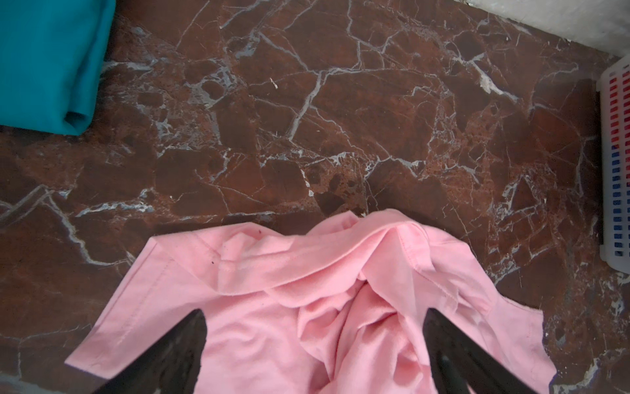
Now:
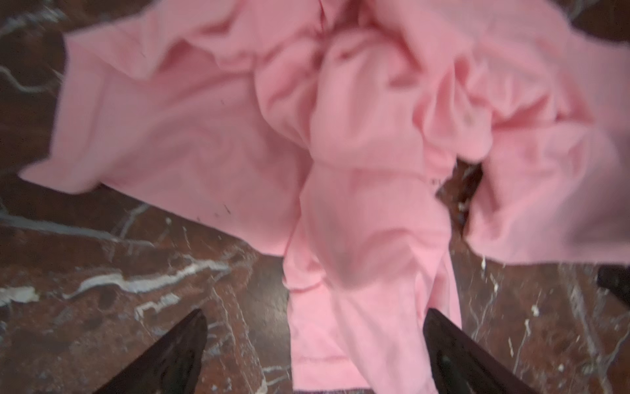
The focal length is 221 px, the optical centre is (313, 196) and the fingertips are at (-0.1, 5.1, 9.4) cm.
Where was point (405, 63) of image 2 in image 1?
[408, 358]
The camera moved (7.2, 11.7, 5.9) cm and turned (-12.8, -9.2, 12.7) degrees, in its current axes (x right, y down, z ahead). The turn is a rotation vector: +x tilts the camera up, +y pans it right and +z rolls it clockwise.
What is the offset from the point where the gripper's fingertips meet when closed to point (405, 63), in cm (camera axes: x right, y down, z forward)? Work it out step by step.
In image 1: (408, 358)
Lens distortion: small, but non-square pixels can throw off triangulation
Depth by eye: about 11.4 cm
Right of the camera: about 4.8 cm
Down from the camera: about -6.4 cm
Offset = (right, down, depth) - fingertips = (4.8, -6.4, 11.4) - (-0.1, 5.1, 9.4) = (4.9, -11.5, 2.0) cm
Is that point where the fingertips would close? no
